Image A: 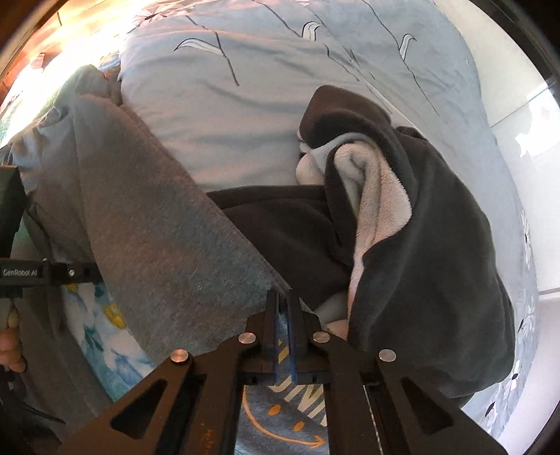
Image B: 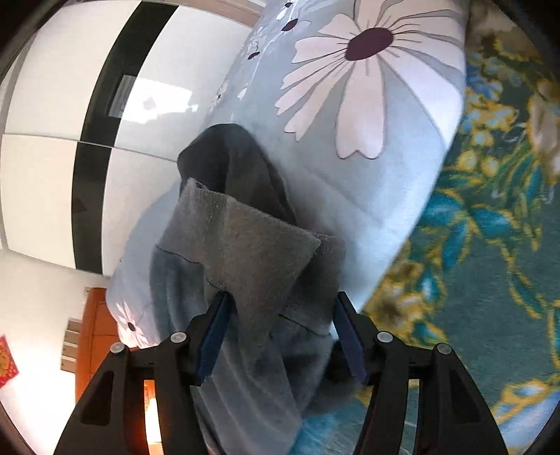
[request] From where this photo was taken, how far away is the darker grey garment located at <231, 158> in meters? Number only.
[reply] 0.224
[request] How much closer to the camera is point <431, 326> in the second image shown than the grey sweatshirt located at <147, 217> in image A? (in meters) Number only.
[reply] 0.024
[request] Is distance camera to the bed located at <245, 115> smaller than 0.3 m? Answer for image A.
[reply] yep
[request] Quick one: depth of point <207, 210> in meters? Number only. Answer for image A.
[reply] 0.128
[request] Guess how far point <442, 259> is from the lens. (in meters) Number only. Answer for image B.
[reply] 0.104
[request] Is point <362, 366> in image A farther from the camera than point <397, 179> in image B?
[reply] nope
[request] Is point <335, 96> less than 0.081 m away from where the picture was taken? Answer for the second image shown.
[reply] nope
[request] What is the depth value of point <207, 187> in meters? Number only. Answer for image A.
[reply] 0.150
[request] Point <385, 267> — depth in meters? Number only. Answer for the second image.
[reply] 0.124
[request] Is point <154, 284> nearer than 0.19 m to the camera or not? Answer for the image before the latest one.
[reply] yep
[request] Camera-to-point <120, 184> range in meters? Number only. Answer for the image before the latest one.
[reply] 0.128
